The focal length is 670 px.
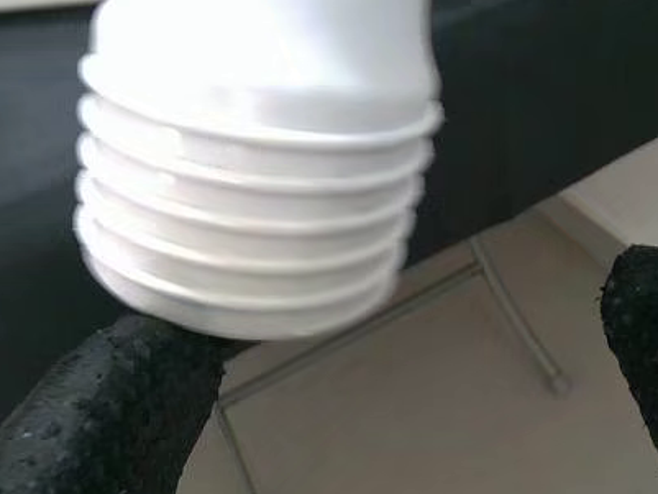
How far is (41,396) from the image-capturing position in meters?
0.07

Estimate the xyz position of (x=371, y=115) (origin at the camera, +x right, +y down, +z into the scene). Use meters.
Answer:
(0.005, -0.015, 0.076)

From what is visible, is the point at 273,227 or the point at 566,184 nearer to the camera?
the point at 273,227

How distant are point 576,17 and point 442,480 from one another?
0.67 meters

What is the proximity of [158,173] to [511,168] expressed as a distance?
21.1 cm

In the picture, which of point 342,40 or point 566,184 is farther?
point 566,184

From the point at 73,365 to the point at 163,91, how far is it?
3.1 centimetres

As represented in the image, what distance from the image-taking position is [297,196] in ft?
0.25

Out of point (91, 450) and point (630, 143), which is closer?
point (91, 450)

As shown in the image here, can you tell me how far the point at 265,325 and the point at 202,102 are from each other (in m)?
0.03

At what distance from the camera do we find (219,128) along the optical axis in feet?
0.24

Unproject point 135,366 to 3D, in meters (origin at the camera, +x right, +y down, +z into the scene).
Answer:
(-0.021, 0.013, 0.075)

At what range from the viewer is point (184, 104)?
0.241 feet

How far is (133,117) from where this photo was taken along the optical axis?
7.6 centimetres

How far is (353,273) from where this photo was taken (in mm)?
83

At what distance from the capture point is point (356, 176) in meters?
0.08

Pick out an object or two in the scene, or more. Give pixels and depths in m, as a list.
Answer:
- slanted leg (514, 315): 0.866 m

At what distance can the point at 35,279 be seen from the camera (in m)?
0.22
